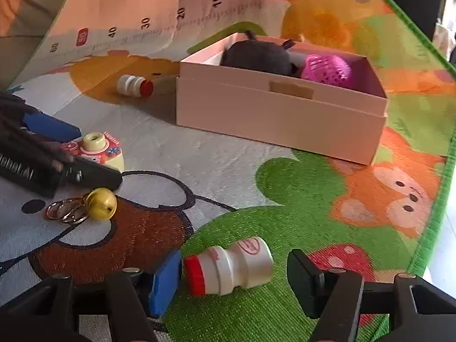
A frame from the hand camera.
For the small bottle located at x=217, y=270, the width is 1.7 centimetres.
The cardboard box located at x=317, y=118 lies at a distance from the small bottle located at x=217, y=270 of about 18.2 centimetres.
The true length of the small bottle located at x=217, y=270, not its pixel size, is 3.8 centimetres.
